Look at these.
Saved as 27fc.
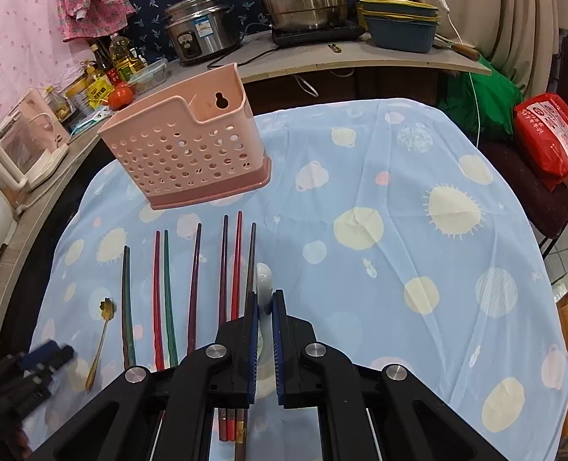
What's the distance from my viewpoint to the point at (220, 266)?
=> Maybe 263 millimetres.
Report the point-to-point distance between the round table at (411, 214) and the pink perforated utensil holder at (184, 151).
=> I get 256 millimetres.
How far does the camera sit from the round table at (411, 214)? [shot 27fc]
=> I'd estimate 243 millimetres.
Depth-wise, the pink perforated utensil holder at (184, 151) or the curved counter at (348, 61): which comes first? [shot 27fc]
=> The pink perforated utensil holder, it seems.
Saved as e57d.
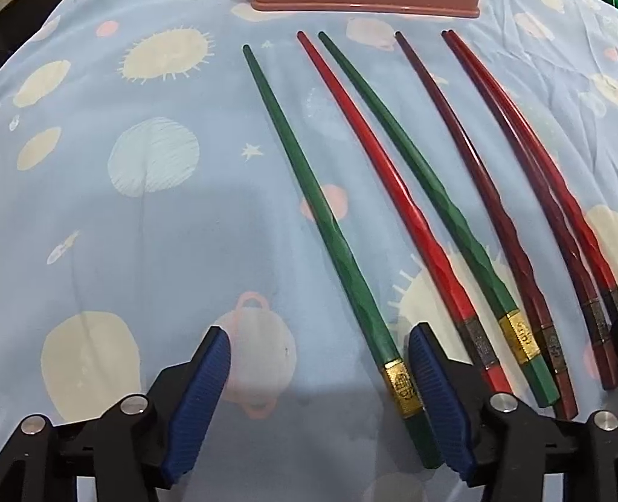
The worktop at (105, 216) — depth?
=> Looks like 148 millimetres.
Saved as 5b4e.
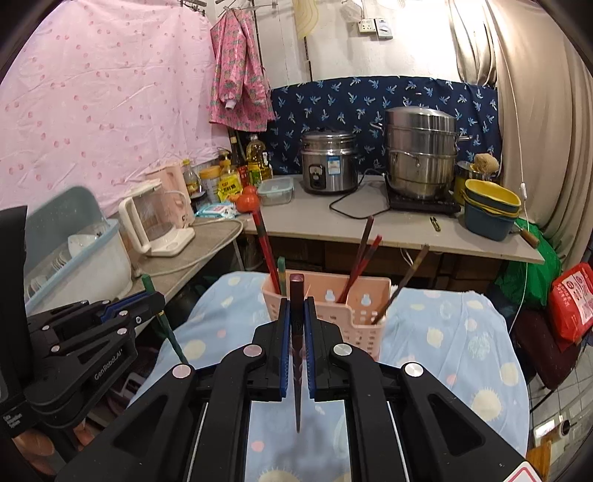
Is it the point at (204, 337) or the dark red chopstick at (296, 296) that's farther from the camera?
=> The point at (204, 337) is farther.
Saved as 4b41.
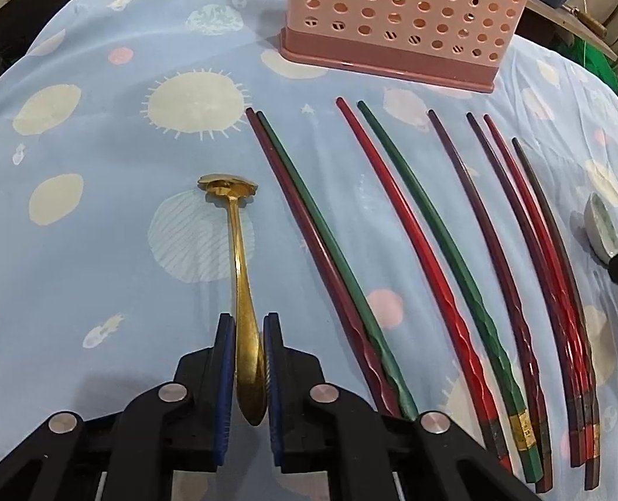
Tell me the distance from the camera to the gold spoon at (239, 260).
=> Estimated at 147 millimetres.
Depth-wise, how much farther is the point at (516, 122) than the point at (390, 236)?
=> Roughly 73 millimetres farther from the camera.
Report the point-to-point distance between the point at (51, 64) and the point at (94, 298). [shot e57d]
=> Roughly 218 millimetres in a straight line.
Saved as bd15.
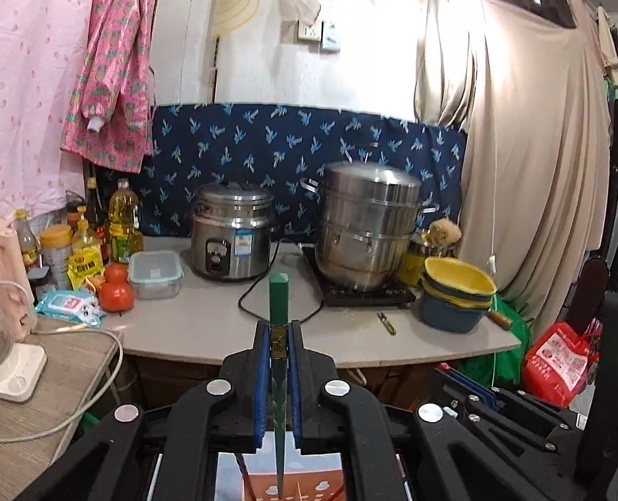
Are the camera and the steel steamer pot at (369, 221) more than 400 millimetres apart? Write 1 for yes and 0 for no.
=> 1
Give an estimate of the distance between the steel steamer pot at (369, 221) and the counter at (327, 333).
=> They're about 289 millimetres apart.
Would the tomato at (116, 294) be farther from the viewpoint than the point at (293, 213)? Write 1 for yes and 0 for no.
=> 0
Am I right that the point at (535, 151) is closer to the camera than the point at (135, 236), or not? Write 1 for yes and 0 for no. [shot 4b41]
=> 0
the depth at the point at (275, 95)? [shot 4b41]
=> It's about 211 millimetres away.
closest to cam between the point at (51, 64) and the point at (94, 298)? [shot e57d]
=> Closer: the point at (94, 298)
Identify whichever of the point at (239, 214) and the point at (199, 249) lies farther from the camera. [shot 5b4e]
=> the point at (239, 214)
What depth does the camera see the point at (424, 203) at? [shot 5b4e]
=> Roughly 711 millimetres from the viewpoint.
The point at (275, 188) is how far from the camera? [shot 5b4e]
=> About 901 millimetres from the camera.
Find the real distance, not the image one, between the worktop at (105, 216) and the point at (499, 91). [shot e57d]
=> It's about 222 millimetres.
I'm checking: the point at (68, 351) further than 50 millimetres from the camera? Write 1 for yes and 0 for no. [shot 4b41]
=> 1
